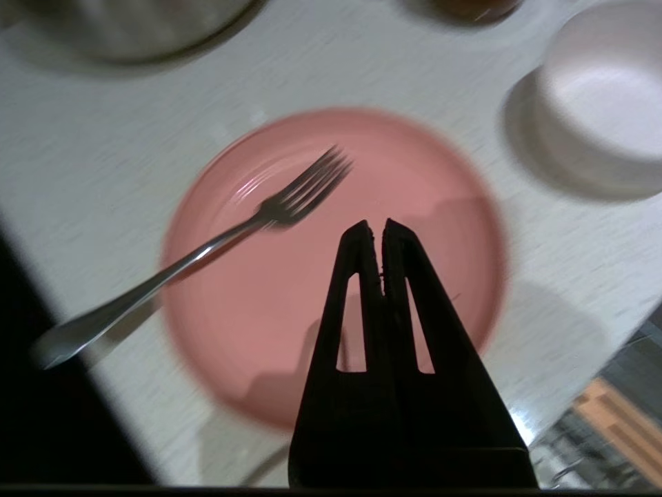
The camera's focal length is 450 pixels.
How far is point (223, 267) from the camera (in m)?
0.268
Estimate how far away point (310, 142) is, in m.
0.285
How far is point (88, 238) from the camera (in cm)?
29.3
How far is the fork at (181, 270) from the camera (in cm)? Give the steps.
Real size ≈ 22.4 cm
Endpoints: (35, 365), (349, 163)
Size in pixels = √((349 - 35)² + (365 - 163)²) = 373 px
Distance from the camera = focal length · real size / size in pixels = 450 · 22.4 / 373 = 27.0 cm
